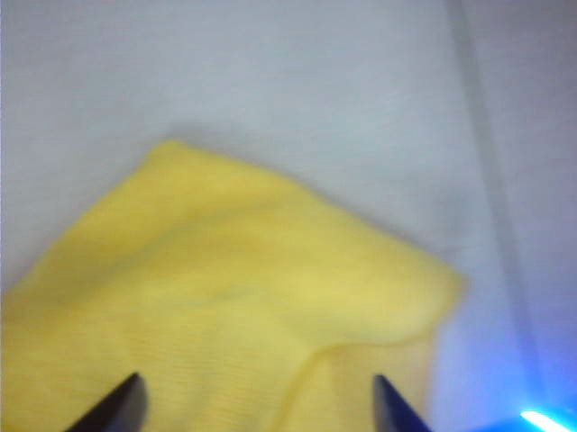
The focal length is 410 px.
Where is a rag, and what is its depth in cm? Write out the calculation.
Pixel: (252, 279)
Edges: (13, 286), (462, 286)
Size in pixels = 462 - 13 = 449 px
Actual size: about 21.5 cm
Depth = focal length * actual size / size in pixels = 410 * 21.5 / 449 = 19.6 cm
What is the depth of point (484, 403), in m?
0.220
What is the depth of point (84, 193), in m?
0.187
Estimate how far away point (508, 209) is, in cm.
21.5
